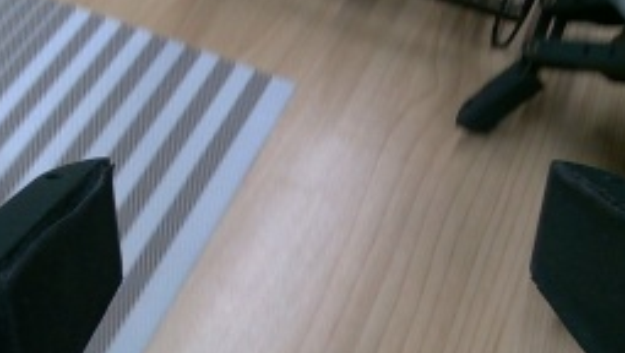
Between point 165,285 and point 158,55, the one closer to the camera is point 165,285.
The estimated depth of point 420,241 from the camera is 249 millimetres.
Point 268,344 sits 227 millimetres from the camera.
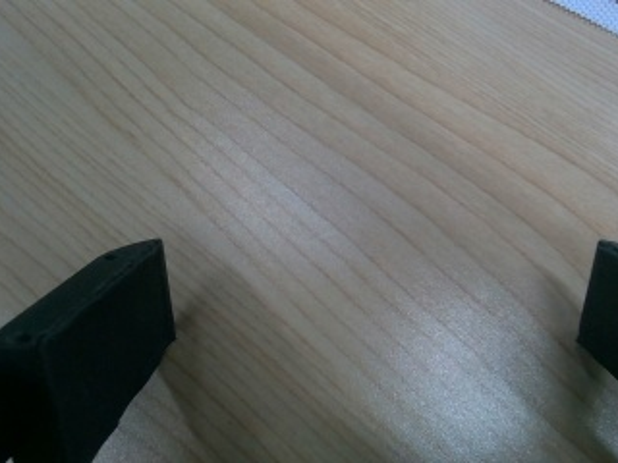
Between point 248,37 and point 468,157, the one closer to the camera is point 468,157.
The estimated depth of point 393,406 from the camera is 91 millimetres.
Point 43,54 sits 144 millimetres from the camera.
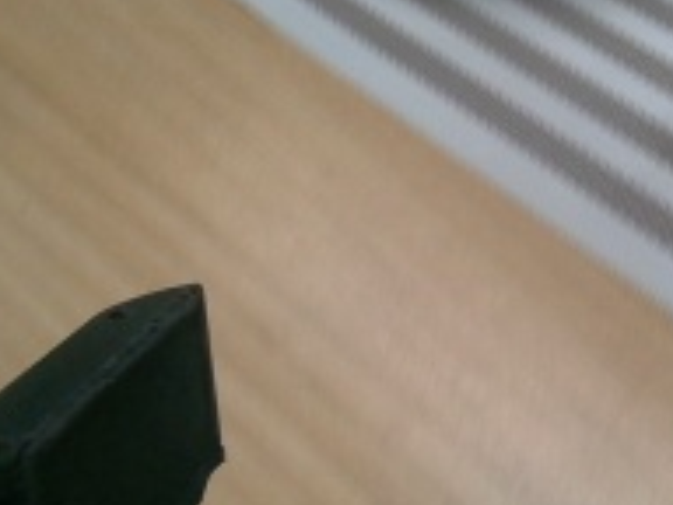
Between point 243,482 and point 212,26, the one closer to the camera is point 243,482.
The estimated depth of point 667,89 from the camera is 214 millimetres.
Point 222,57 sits 241 millimetres from the camera.
